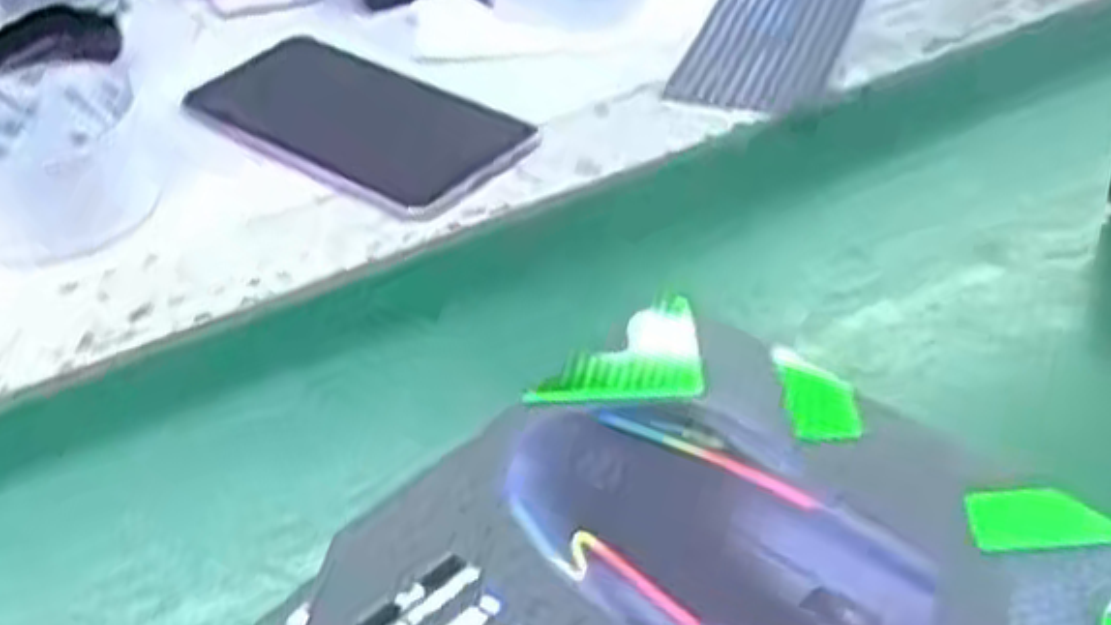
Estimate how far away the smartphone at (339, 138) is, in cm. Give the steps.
Edges: (184, 97), (538, 138)
Actual size across the view ≈ 15.2 cm
Size in pixels = √((538 − 184)² + (138 − 97)²) = 356 px
Focal length ≈ 1430 px
Depth = focal length × actual size ÷ size in pixels = 1430 × 15.2 ÷ 356 = 61.1 cm
